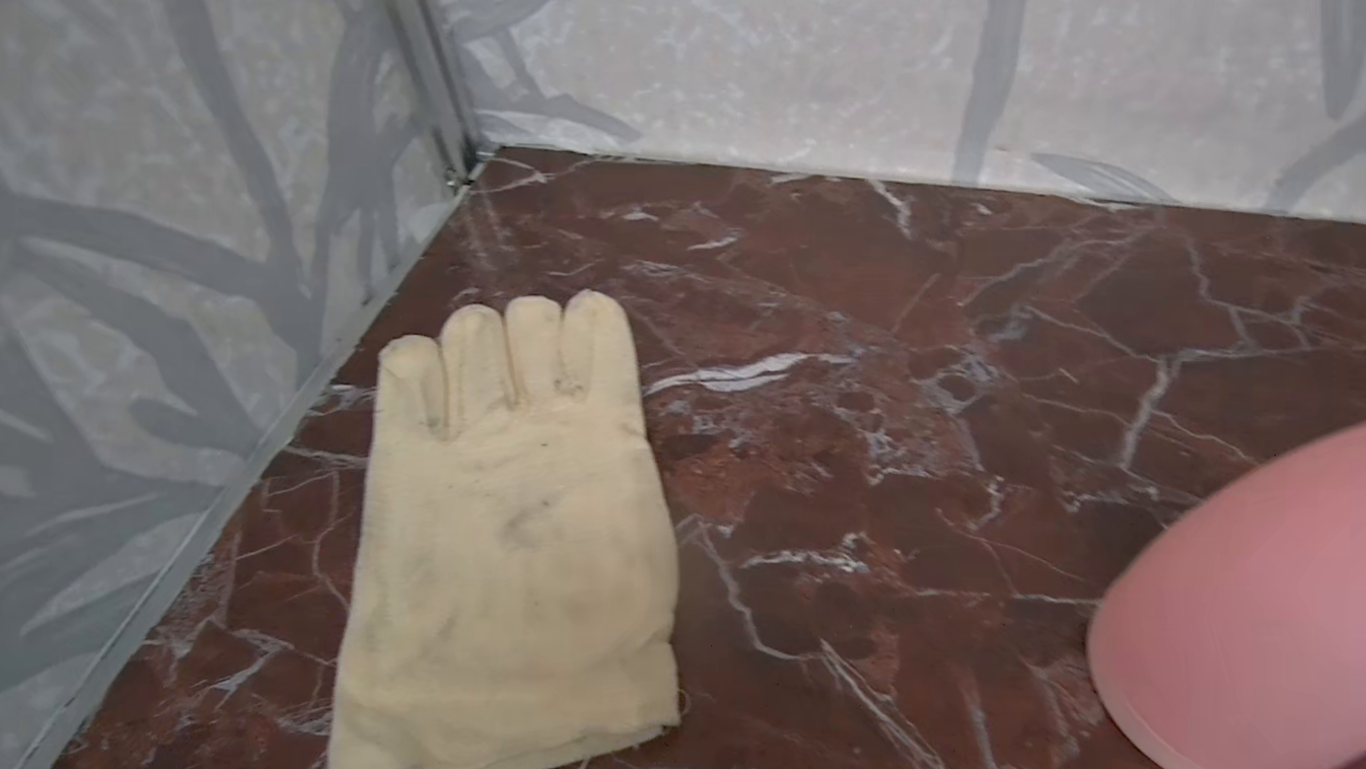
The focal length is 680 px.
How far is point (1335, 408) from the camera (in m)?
0.341
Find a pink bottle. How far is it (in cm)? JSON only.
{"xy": [1304, 615], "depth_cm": 18.5}
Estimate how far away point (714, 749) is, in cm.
25.9
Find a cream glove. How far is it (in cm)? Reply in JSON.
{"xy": [506, 644], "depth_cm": 27.8}
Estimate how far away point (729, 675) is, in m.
0.275
